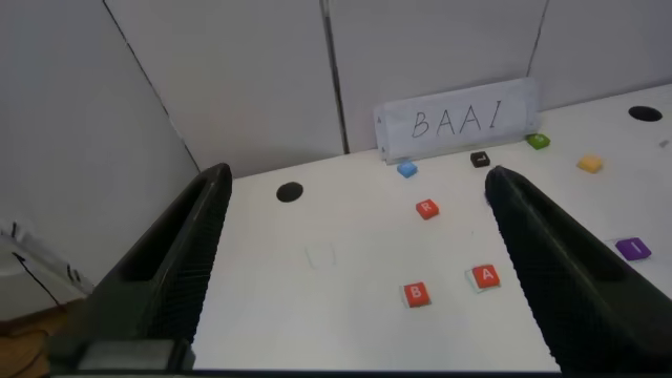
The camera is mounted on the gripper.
By my estimate, the spot at (x=116, y=158) is 60 cm from the camera.
The spot at (x=104, y=35) has a depth from the camera of 57 cm.
The real-world distance between the spot at (x=54, y=318) and the spot at (x=595, y=86) is approximately 208 cm.
In this image, the depth of the spot at (x=448, y=308) is roughly 51 cm.
The distance from the camera to the spot at (x=295, y=19) is 58 cm.
Measured from the camera, the spot at (x=595, y=86) is 78 cm away.
The estimated distance from the spot at (x=448, y=308) to the spot at (x=546, y=32) is 57 cm.
